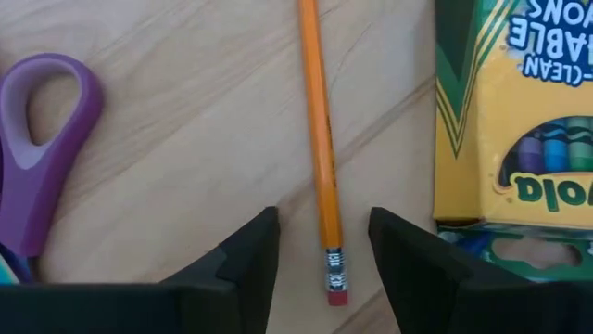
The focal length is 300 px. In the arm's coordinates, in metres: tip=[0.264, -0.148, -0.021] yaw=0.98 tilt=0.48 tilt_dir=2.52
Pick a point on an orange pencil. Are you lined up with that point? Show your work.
Orange pencil: at (319, 139)
Where the gripper would land: (326, 222)
Offset right in the image ≈ -0.003 m
Offset up in the image ≈ 0.029 m
Image right, in the arm's axes = (cos(yaw), sin(yaw)) = (cos(0.98), sin(0.98)) = (0.557, 0.830)
Image up, in the arm's axes = (-sin(yaw), cos(yaw)) = (-0.830, 0.557)
Move = offset right · image right + offset up · image up = -0.003 · (0.557, 0.830) + 0.029 · (-0.830, 0.557) = (-0.026, 0.014) m
Goal = tip + move = (0.264, -0.148) + (-0.026, 0.014) = (0.238, -0.134) m
Distance to move = √((-0.026)² + 0.014²) = 0.030 m
Lined up (within 0.02 m)? 0.030 ≥ 0.02, so no
